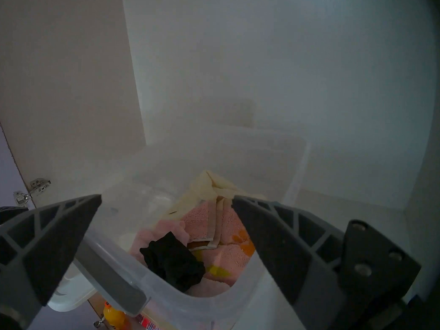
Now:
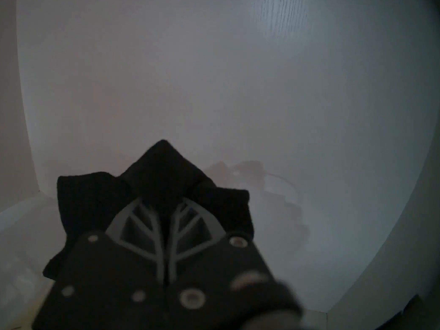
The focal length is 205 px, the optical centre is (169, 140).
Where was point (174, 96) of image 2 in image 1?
[267, 40]
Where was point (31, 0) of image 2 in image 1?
out of view
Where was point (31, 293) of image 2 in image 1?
[169, 204]
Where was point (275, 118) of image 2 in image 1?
[340, 42]
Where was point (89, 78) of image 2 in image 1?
[198, 44]
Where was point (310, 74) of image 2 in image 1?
[354, 11]
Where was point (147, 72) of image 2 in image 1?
[245, 28]
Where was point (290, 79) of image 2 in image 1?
[343, 15]
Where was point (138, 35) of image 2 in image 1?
[235, 5]
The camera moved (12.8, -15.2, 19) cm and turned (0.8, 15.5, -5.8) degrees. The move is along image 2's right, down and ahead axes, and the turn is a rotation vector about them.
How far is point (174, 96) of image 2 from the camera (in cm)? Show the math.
Same point in image 1: (267, 40)
Lens distortion: too large to triangulate
Estimated depth ≈ 37.4 cm
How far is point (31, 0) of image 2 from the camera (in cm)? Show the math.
Same point in image 1: out of view, so can't triangulate
Estimated depth ≈ 46.0 cm
